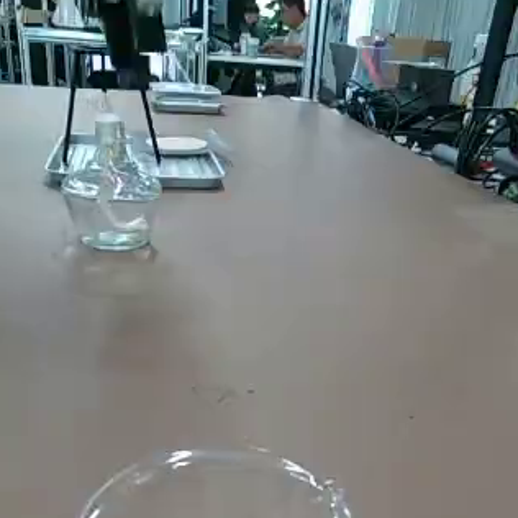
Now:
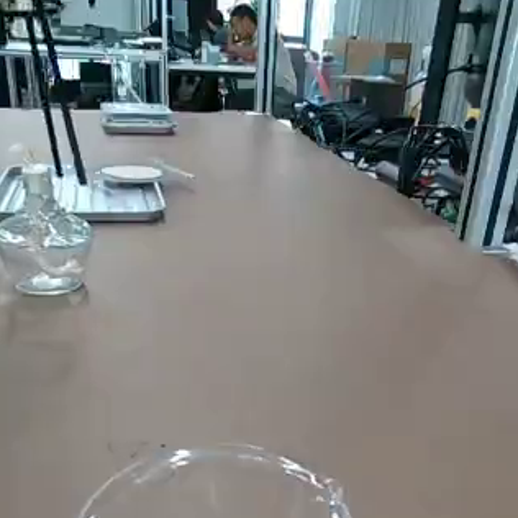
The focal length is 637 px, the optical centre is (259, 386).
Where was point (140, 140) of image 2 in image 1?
[188, 118]
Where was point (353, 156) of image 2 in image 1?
[405, 140]
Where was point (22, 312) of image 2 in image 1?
[88, 266]
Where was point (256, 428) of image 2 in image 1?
[345, 383]
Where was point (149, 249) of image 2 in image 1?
[211, 215]
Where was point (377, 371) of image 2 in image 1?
[462, 336]
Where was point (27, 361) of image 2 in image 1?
[98, 310]
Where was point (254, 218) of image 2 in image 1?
[314, 192]
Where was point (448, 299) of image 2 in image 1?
out of view
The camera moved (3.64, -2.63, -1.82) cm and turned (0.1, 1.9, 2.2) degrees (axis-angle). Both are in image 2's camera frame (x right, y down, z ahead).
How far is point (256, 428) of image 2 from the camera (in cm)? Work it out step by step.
Match in image 1: (345, 383)
Lens distortion: small
Without the rotation = (345, 383) rotated by (-0.1, -1.9, -2.2) degrees = (323, 381)
Parallax in x = 323 − 256 = 67 px
Pixels from centre = 323 − 259 = 64 px
Depth = (focal length × move right − pixels from centre × move ahead) ÷ parallax = (637 × 3.64 − 64 × (-1.82)) ÷ 67 = (2318.68 − (-116.48)) ÷ 67 = 2435.16 ÷ 67 = 36.3 cm
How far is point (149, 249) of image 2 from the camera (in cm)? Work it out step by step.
Match in image 1: (211, 215)
Lens distortion: small
Without the rotation = (211, 215) rotated by (-0.1, -1.9, -2.2) degrees = (183, 218)
Parallax in x = 183 − 149 = 34 px
Pixels from centre = 183 − 259 = -76 px
Depth = (focal length × move right − pixels from centre × move ahead) ÷ parallax = (637 × 3.64 − (-76) × (-1.82)) ÷ 34 = (2318.68 − 138.32) ÷ 34 = 2180.36 ÷ 34 = 64.1 cm
